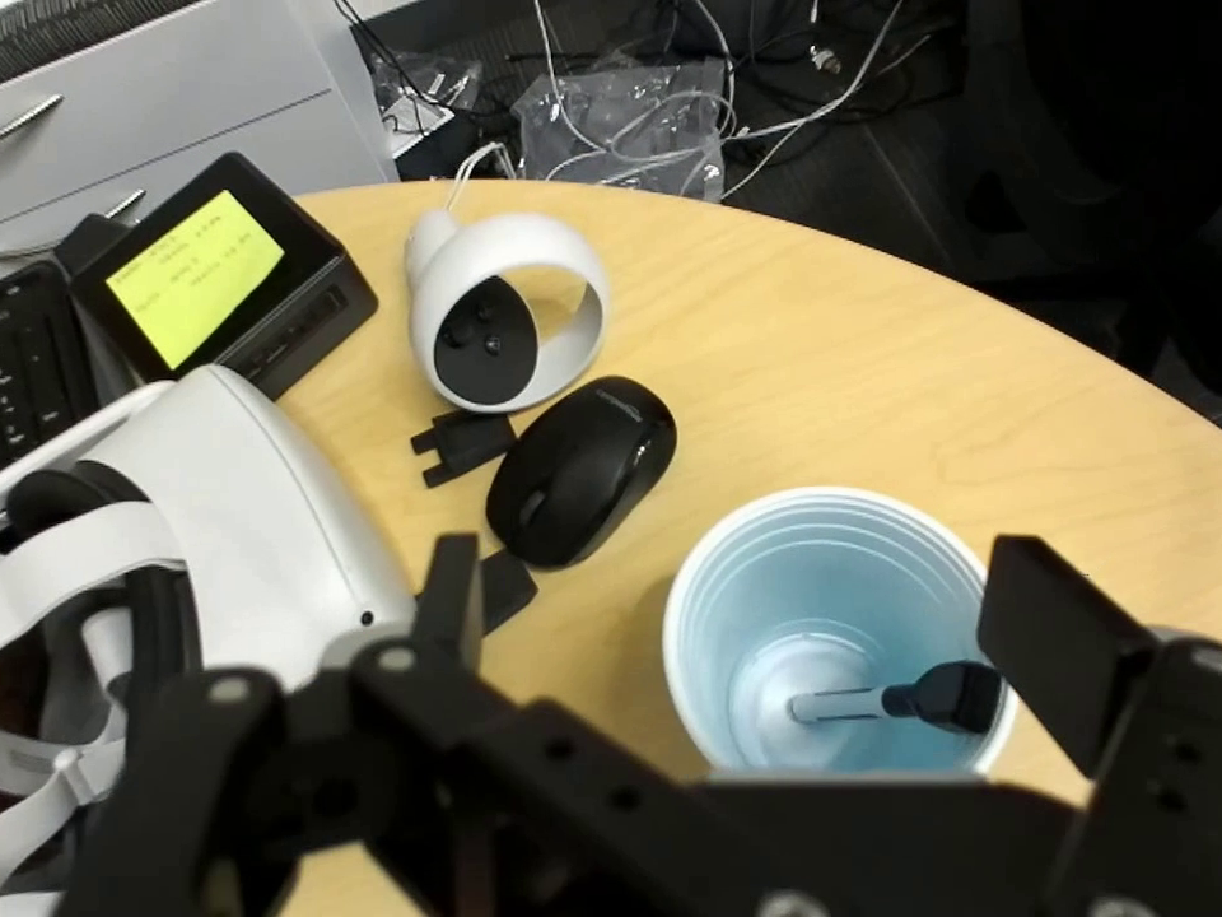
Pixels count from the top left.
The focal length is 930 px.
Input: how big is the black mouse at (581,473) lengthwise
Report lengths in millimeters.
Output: Approximately 93 mm
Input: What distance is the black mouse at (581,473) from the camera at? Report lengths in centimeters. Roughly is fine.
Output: Approximately 40 cm
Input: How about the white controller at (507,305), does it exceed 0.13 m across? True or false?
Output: False
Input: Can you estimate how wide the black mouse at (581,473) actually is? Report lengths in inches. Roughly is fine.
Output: Approximately 2 in
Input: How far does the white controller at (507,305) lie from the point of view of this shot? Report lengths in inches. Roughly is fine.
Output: Approximately 18 in
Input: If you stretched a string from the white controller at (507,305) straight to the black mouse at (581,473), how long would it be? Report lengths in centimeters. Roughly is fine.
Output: Approximately 10 cm
